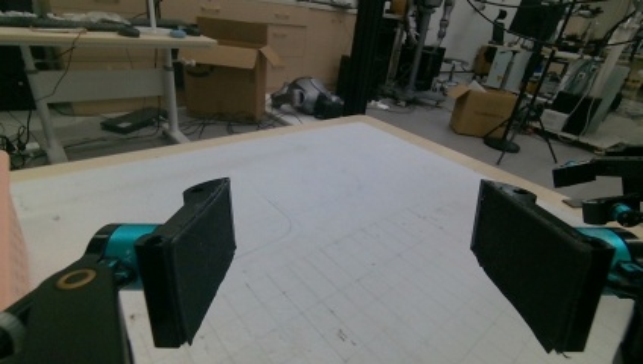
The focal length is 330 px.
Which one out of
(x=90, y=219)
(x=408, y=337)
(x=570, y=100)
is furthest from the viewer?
(x=570, y=100)

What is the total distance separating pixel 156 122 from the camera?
213.9 cm

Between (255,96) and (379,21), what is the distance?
46.53 inches

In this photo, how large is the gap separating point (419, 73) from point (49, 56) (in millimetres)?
3471

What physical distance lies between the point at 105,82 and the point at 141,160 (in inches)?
63.38

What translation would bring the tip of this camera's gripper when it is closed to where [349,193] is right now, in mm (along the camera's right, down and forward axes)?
(25, 7, 299)

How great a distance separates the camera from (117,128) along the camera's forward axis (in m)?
2.00

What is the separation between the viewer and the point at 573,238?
65mm

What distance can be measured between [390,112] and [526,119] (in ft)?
3.66

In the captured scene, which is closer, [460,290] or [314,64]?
[460,290]

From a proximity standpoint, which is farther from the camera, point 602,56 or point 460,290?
point 602,56

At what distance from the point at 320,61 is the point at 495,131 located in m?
1.70

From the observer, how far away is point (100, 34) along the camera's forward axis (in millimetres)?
1314

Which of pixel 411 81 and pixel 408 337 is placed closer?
pixel 408 337

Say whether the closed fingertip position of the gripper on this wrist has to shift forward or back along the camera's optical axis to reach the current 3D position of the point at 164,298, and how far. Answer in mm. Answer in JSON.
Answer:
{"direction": "back", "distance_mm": 47}

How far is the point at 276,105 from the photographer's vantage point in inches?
104.51

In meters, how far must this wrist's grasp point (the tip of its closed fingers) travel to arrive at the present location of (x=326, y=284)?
0.18

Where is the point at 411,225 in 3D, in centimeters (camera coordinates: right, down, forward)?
(10.0, 4.8, 36.6)

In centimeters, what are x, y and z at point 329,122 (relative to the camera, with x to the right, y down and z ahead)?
(1.7, -12.8, 70.2)

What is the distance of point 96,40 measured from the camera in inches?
48.94

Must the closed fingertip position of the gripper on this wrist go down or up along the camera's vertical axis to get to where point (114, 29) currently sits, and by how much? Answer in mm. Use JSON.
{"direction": "up", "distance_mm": 648}

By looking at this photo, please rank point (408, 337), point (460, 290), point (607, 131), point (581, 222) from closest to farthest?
1. point (408, 337)
2. point (460, 290)
3. point (581, 222)
4. point (607, 131)

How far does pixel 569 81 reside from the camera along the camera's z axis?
2.97m

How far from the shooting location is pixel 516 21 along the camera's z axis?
3.19 meters

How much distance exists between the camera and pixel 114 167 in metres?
0.40

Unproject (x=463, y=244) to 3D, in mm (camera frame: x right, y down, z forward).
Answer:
(149, 66, 345)

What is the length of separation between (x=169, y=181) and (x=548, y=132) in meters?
3.40
